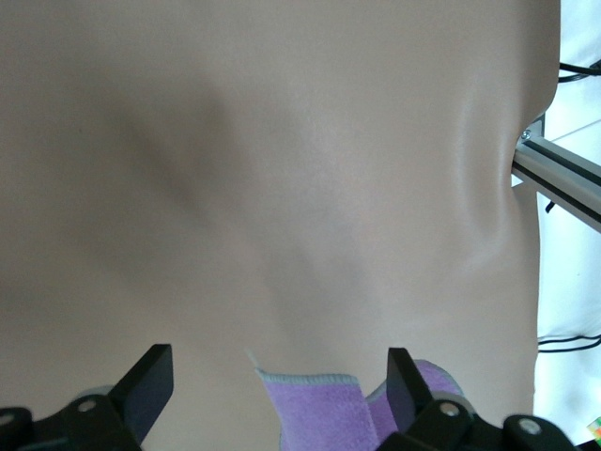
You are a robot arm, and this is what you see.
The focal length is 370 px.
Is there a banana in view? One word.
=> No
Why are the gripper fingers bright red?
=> They're black, not red.
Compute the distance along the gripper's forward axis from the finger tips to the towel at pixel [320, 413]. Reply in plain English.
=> Around 2.3 cm to go.
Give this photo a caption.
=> A black robot gripper hovers near a purple cloth on a plain beige surface.
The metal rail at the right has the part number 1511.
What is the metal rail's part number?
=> The metal rail's part number is 1511.
